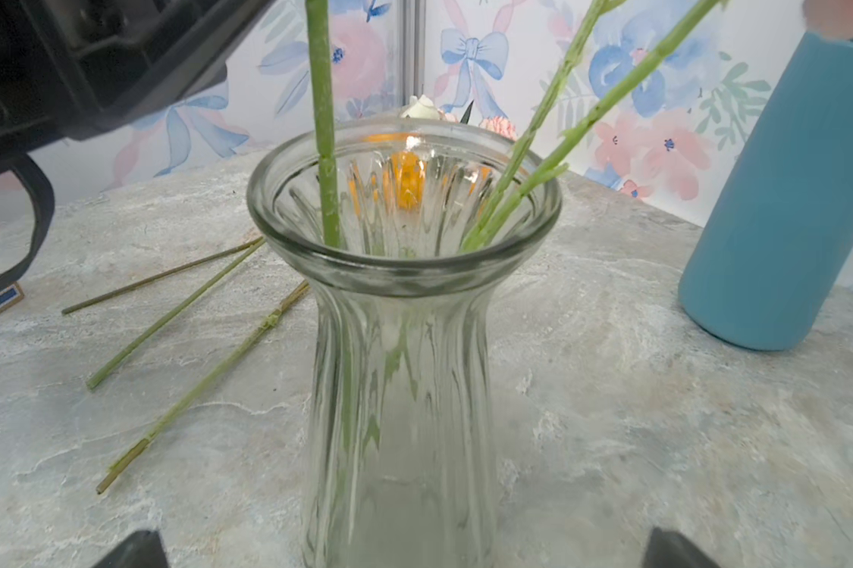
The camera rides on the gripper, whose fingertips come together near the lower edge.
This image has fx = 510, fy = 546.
> What planar move lines the claw up with the blue vase, no forward motion?
27.3 centimeters right, then 0.1 centimeters up
> How far in the gripper's pointing direction does the blue vase lie beyond the fingertips?
about 26.1 centimeters
